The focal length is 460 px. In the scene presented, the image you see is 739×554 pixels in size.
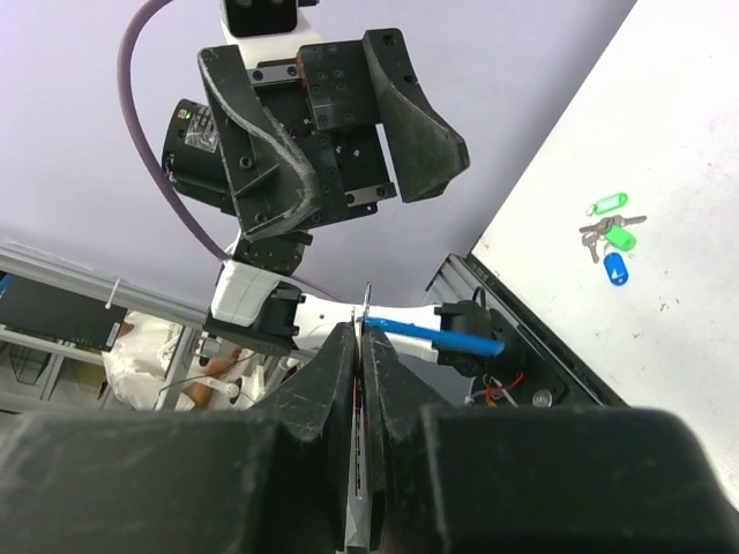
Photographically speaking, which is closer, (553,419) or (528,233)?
(553,419)

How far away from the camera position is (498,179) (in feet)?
2.779

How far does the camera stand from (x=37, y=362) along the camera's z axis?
8.593 ft

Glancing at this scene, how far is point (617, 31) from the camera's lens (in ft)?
2.375

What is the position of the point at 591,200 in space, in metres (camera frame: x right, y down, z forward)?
(0.321, -0.108, 0.646)

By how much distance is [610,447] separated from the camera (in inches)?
1.28

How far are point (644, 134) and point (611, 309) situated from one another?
0.248 metres

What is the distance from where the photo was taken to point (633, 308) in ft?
1.757

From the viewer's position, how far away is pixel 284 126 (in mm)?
263

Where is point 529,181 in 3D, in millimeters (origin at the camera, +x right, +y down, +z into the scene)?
(279, -161, 780)

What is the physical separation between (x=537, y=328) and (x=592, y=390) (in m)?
0.128

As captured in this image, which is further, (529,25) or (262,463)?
(529,25)

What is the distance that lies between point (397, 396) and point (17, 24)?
74.9 cm

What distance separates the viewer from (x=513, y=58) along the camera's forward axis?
74.5 cm

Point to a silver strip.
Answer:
(357, 525)

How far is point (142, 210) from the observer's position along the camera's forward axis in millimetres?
715

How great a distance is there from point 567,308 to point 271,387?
3.495 feet

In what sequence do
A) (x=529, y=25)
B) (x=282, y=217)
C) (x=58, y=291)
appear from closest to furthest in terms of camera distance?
(x=282, y=217) < (x=529, y=25) < (x=58, y=291)
